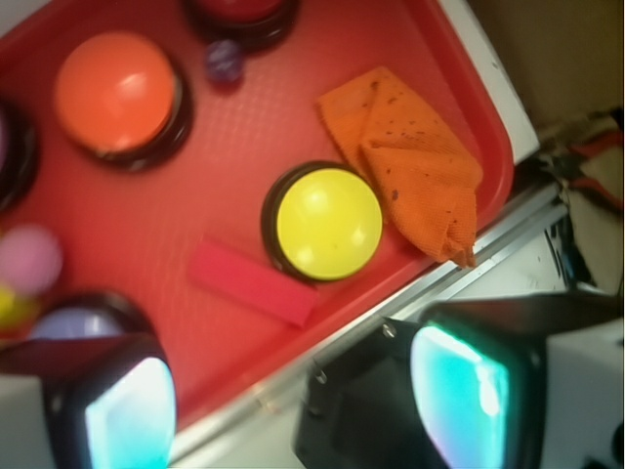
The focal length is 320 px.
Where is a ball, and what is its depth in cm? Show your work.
Pixel: (225, 61)
Edge pixels: (224, 40), (224, 84)
Size in the image = 84 - 40 = 44 px
Real size ≈ 2.7 cm
Distance from the camera = focal length * real size / size in the image = 320 * 2.7 / 44 = 19.6 cm
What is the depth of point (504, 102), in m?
0.273
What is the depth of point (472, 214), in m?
0.218
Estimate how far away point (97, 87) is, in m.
0.180
